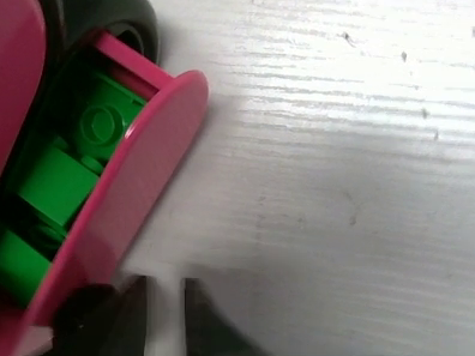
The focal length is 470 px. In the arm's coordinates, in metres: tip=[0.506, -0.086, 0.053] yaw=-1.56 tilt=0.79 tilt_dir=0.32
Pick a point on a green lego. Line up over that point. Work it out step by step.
Green lego: pixel (89, 110)
Where the gripper would land: (196, 266)
Gap right in the image ≈ -0.015 m
Gap up in the image ≈ 0.053 m
Image right, in the arm's axes = (cos(yaw), sin(yaw)) = (cos(-1.56), sin(-1.56)) = (0.011, -1.000)
Image up, in the arm's axes = (-sin(yaw), cos(yaw)) = (1.000, 0.011)
Move = gap right · image right + gap up · image up = -0.015 · (0.011, -1.000) + 0.053 · (1.000, 0.011) = (0.053, 0.016) m
New position = tip + move = (0.506, -0.086) + (0.053, 0.016) = (0.559, -0.070) m
Length of the move = √(0.053² + 0.016²) = 0.055 m
Already lined up (within 0.02 m)? 0.055 ≥ 0.02, so no
